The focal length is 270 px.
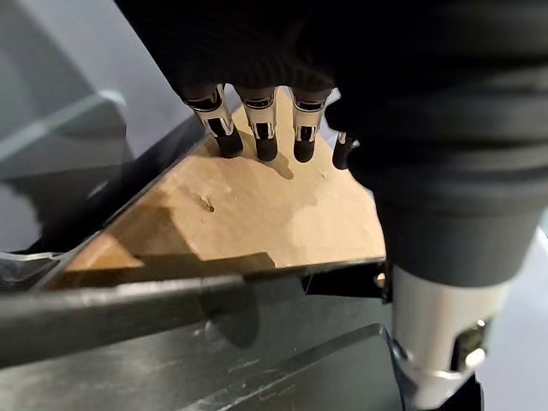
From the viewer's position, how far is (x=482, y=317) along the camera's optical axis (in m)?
0.07

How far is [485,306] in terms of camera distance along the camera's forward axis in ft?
0.21

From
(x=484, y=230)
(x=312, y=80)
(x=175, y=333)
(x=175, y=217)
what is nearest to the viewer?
(x=484, y=230)

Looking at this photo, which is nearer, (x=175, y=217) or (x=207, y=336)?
(x=207, y=336)

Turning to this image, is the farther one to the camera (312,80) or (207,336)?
(207,336)

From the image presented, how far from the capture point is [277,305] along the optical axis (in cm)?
12.6

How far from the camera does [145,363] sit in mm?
91

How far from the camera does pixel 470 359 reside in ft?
0.24

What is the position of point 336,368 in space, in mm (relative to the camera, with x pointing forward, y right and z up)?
(139, 29, -76)

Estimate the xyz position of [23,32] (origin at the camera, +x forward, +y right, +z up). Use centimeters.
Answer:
(12.2, -11.9, 8.8)

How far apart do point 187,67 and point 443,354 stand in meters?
0.11

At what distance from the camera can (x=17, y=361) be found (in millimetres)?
75

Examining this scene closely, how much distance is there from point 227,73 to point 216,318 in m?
0.09

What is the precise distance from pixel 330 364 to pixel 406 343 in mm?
69

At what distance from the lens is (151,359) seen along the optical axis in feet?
0.30

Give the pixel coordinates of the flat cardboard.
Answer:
(248, 215)

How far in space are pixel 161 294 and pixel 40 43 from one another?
0.14 m

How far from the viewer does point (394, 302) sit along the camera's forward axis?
0.261 feet
